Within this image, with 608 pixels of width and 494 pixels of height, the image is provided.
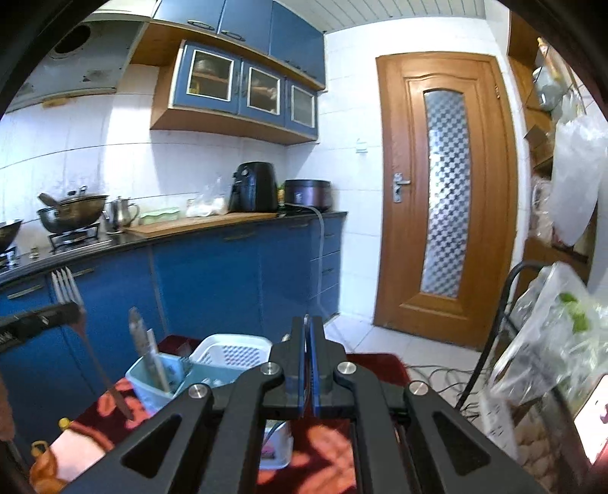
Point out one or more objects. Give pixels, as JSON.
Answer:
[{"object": "fork", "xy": [67, 288]}, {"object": "blue cup", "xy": [149, 386]}]

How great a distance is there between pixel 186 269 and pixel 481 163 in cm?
154.6

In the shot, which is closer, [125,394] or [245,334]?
[125,394]

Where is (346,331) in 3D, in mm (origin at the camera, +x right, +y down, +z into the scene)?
(292, 468, 1557)

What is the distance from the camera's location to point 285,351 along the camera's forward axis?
9.3 centimetres

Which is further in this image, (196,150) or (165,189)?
(196,150)

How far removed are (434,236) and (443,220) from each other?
11.6 cm

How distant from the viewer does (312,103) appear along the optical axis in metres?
1.401

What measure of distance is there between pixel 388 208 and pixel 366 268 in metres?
0.443

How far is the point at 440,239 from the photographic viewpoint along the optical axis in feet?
3.978

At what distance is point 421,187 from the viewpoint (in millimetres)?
1200

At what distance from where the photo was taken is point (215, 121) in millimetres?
992

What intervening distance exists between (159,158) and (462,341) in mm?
2115

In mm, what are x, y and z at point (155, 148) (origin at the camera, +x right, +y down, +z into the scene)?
(-788, -610, 935)

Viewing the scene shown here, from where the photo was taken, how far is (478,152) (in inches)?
36.92

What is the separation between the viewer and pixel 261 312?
1.096 metres

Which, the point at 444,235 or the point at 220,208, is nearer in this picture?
the point at 220,208

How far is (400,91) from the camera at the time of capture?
3.530 ft
